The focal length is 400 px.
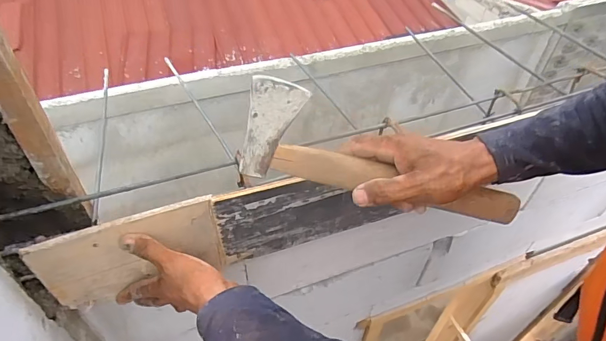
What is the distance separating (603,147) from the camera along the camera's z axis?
37.2cm

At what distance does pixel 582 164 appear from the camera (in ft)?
1.265

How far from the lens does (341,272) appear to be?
75.1 cm

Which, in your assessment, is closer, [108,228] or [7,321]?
[7,321]

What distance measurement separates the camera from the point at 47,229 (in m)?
0.506

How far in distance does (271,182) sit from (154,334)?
353 mm

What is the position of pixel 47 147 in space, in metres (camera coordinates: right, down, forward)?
(-0.280, -0.025, 0.437)

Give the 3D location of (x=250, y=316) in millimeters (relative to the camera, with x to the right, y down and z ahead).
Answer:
(-51, 142, 387)

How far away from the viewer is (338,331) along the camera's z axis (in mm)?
978

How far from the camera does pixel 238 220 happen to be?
0.496 m

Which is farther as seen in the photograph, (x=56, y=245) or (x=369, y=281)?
(x=369, y=281)

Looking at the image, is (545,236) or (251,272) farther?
(545,236)

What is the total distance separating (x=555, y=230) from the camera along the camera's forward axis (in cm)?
108.9

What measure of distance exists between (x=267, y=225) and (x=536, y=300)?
152.2 cm

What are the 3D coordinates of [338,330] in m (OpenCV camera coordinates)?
(0.086, 0.388, 0.969)

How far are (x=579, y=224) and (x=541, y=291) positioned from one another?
592mm

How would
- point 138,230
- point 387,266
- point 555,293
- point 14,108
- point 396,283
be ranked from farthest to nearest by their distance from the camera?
point 555,293
point 396,283
point 387,266
point 138,230
point 14,108

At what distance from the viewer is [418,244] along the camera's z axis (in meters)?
0.796

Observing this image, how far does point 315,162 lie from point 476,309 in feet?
3.832

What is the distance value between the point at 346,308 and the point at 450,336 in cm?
82.6

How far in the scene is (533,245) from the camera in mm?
1108

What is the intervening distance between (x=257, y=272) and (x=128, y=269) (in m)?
0.213

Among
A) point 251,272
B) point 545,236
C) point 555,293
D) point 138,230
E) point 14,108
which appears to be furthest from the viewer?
point 555,293
